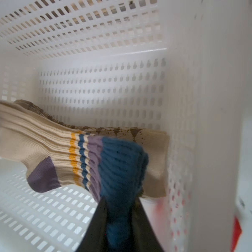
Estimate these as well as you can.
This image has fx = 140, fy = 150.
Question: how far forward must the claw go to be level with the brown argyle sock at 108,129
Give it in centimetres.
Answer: 11.4

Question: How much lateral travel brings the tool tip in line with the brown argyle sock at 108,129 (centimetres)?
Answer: left by 1.0

